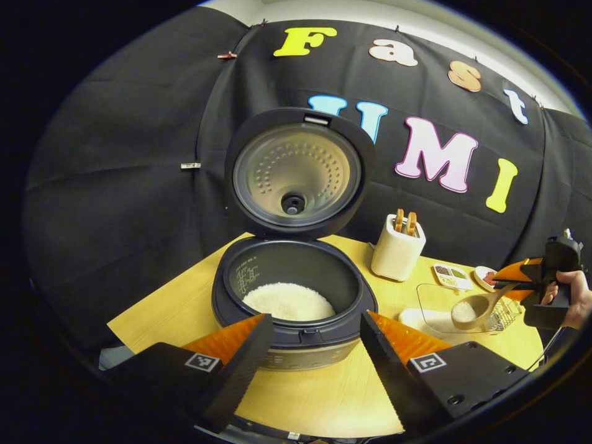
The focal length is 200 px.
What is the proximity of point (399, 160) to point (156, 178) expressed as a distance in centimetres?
99.3

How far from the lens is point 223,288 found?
23.1 centimetres

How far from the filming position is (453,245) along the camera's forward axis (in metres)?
0.690

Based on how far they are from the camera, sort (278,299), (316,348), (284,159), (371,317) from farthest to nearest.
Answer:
(278,299), (284,159), (316,348), (371,317)

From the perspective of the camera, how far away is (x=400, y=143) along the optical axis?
0.654 meters

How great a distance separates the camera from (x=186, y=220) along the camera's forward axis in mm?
890

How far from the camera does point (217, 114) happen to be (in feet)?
2.613

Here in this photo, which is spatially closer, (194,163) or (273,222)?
(273,222)

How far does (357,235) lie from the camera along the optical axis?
81.4 centimetres

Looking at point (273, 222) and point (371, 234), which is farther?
point (371, 234)

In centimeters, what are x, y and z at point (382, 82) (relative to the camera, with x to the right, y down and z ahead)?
(34.4, -68.3, 58.2)

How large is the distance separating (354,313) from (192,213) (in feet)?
3.091

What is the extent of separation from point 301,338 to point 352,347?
0.263 ft

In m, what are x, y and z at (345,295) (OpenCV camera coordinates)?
(0.080, 0.140, 0.301)

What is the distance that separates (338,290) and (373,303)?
9.7cm

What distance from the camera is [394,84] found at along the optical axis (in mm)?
566

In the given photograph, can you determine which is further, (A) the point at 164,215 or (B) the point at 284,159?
(A) the point at 164,215

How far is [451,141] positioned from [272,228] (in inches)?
32.12

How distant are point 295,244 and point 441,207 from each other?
2.278 feet

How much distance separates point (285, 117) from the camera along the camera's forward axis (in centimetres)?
22.4

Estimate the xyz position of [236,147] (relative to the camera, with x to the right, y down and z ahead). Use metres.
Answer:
(-0.085, -0.117, 0.251)

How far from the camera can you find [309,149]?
0.902 feet

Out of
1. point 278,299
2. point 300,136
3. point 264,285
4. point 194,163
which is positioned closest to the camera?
point 300,136
